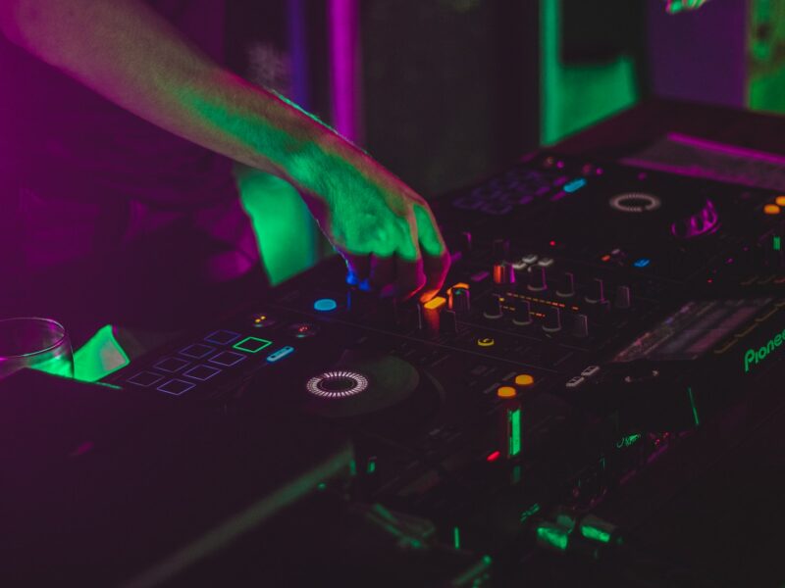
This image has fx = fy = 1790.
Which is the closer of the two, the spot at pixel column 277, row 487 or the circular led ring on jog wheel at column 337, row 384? The spot at pixel column 277, row 487, it seems.
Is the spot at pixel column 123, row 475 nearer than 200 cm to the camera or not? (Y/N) Y
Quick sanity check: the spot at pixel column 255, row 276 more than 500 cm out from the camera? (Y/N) N
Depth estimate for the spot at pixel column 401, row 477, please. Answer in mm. Roughly 1403 mm.
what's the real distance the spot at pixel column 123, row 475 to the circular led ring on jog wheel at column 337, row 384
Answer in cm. Roughly 31.0 cm.
